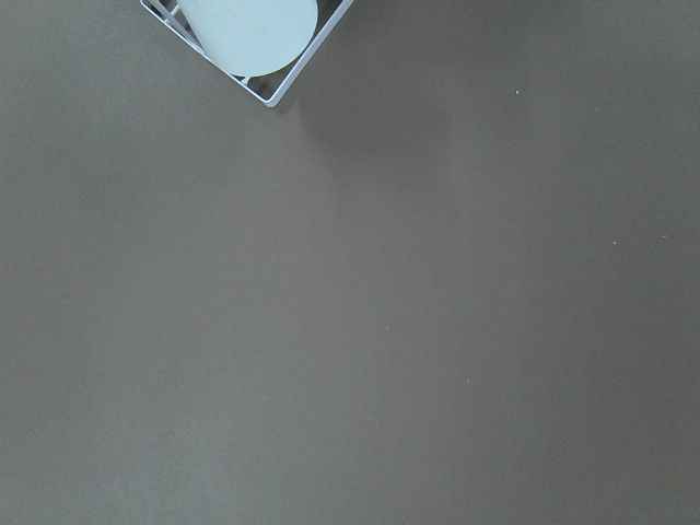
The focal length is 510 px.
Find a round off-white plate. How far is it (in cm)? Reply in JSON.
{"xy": [248, 37], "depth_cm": 28.0}
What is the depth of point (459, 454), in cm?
39.4
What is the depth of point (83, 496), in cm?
42.3
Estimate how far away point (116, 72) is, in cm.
40.6
